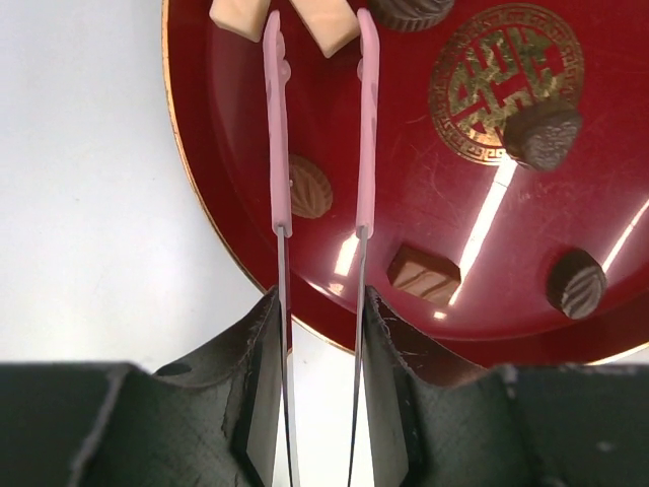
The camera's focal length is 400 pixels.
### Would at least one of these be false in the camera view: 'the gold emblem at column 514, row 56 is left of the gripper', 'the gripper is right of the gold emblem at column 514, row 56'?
Yes.

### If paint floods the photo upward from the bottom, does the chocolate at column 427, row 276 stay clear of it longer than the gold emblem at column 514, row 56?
No.

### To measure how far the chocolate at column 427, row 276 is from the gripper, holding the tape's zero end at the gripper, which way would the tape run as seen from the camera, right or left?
Right.

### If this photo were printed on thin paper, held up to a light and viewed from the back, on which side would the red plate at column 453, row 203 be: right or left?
Left.

